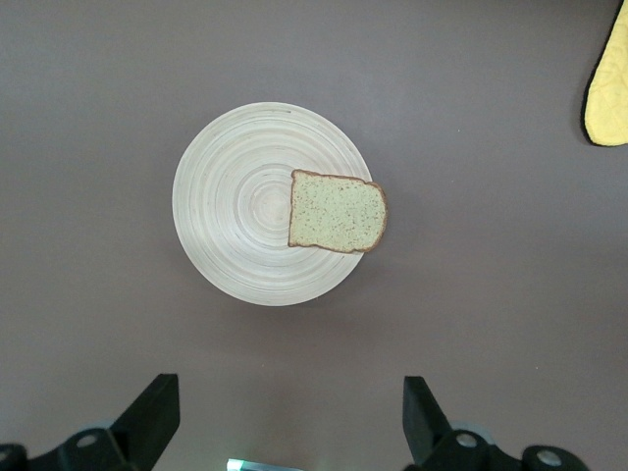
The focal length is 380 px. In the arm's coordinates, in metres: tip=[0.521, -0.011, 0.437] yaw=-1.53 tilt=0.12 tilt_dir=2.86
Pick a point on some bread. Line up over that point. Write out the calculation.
Bread: at (339, 215)
Going straight down, the gripper lands at: (320, 225)
Error right in the picture ≈ 0.027 m
Error up in the picture ≈ 0.017 m
Picture right, in the arm's axes = (cos(yaw), sin(yaw)) = (cos(-1.53), sin(-1.53)) = (0.041, -0.999)
Picture up, in the arm's axes = (-sin(yaw), cos(yaw)) = (0.999, 0.041)
Move = error right × picture right + error up × picture up = 0.027 × (0.041, -0.999) + 0.017 × (0.999, 0.041) = (0.018, -0.026) m
Target = tip + move = (0.521, -0.011) + (0.018, -0.026) = (0.539, -0.037) m
Distance to move = √(0.018² + (-0.026)²) = 0.032 m
Lined up already (within 0.02 m)? 0.032 ≥ 0.02, so no
